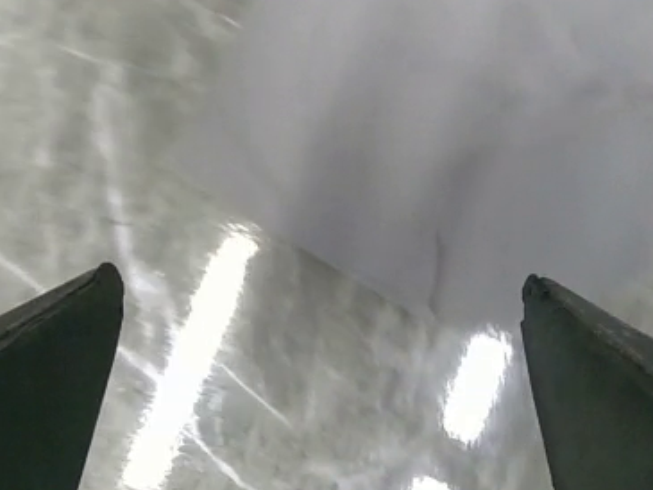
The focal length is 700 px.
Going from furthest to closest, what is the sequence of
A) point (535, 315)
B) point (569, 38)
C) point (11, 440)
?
point (569, 38) > point (535, 315) > point (11, 440)

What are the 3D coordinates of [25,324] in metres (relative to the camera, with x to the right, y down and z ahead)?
(-0.047, 0.012, 0.111)

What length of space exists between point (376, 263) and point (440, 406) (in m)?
0.063

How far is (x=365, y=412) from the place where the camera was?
0.287m

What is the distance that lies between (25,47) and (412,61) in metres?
0.161

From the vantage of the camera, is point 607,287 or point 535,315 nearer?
point 535,315

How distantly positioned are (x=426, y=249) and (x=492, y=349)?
0.049m

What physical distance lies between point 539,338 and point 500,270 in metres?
0.154

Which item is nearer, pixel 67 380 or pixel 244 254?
pixel 67 380

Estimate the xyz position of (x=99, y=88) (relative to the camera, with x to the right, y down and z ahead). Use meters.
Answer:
(-0.094, -0.065, 0.289)

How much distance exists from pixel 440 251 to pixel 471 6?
103mm

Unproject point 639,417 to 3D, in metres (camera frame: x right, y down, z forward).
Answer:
(0.040, 0.022, 0.088)

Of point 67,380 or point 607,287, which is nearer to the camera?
point 67,380

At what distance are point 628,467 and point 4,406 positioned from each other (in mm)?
87

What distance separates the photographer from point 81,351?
130mm

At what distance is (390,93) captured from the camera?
28.6 centimetres

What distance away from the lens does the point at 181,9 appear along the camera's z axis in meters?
0.288

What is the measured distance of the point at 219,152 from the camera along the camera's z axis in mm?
288

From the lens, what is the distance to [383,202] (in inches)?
11.26

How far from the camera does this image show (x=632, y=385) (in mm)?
90

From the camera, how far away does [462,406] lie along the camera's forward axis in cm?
28.6

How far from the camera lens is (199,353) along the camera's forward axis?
288 mm

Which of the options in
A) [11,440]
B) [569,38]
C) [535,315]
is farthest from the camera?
[569,38]
